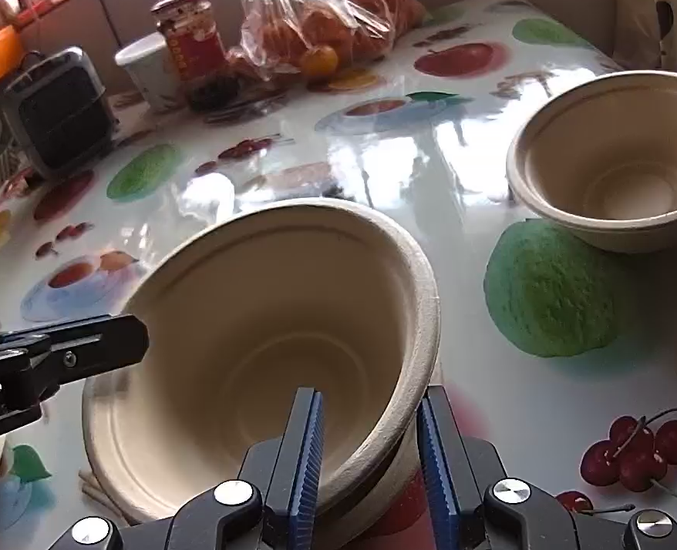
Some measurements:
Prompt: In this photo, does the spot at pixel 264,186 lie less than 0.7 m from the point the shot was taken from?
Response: yes

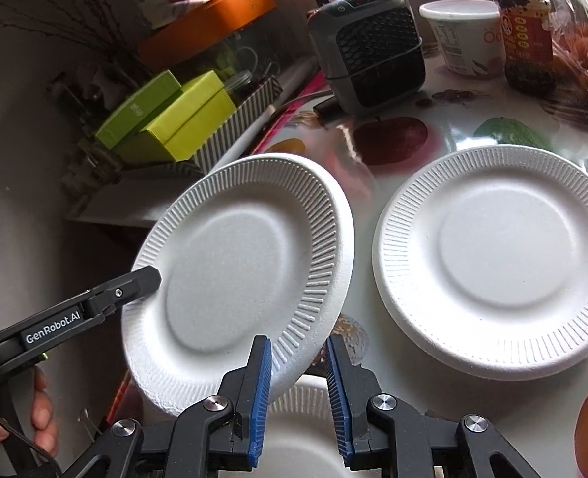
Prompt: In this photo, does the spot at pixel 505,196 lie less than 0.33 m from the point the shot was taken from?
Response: yes

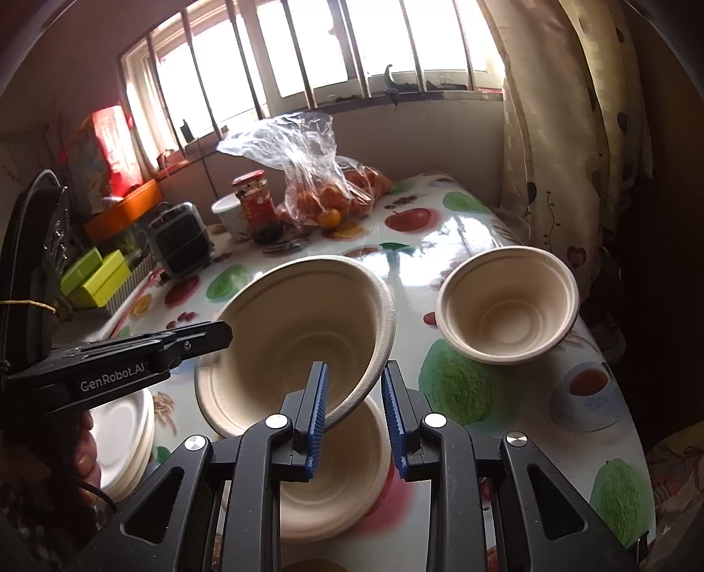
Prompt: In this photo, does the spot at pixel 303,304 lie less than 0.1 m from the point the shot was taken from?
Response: no

